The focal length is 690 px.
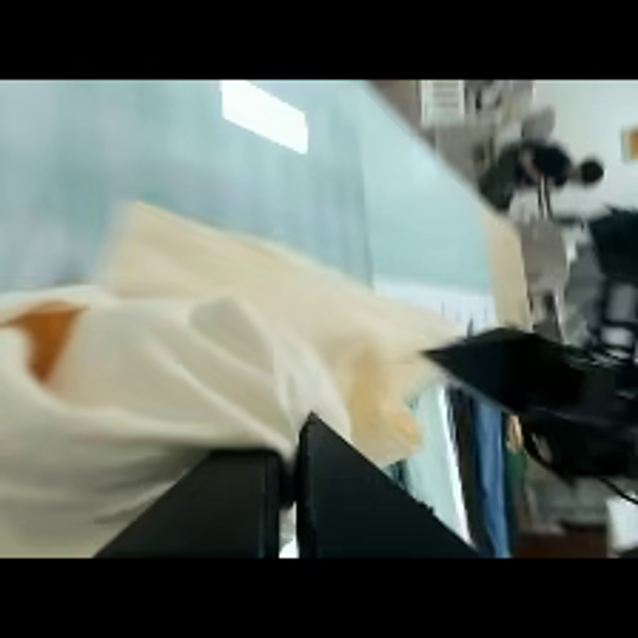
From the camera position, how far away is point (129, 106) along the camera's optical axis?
1.544ft

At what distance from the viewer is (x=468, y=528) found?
3.588 ft

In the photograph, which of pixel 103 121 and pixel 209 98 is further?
pixel 209 98

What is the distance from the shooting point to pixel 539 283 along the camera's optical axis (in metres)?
3.86

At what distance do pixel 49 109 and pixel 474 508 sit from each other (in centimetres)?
95.2

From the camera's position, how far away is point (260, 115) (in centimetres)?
65.4

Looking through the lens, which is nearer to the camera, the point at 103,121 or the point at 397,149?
the point at 103,121

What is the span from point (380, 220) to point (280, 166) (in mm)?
308

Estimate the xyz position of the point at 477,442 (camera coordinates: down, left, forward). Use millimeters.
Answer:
(191, -304, 1158)

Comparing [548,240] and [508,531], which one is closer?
[508,531]

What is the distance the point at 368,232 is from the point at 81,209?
1.760ft

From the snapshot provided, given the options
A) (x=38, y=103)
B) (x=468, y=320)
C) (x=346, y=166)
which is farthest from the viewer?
(x=468, y=320)

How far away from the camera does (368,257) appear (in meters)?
0.89

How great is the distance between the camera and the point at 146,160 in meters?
0.48

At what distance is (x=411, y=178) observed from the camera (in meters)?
1.15

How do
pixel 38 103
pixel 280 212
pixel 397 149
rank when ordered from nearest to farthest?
pixel 38 103 < pixel 280 212 < pixel 397 149

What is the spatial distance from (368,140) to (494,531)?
69.0 centimetres

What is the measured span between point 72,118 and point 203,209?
143 mm

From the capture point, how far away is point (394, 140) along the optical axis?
3.536 ft

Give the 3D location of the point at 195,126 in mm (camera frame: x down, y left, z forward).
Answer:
(-162, 81, 544)

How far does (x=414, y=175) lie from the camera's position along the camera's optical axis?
1.16 meters

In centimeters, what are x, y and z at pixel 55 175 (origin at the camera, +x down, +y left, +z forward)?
(-9.1, 14.1, 39.9)

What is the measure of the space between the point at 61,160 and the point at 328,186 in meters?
0.43
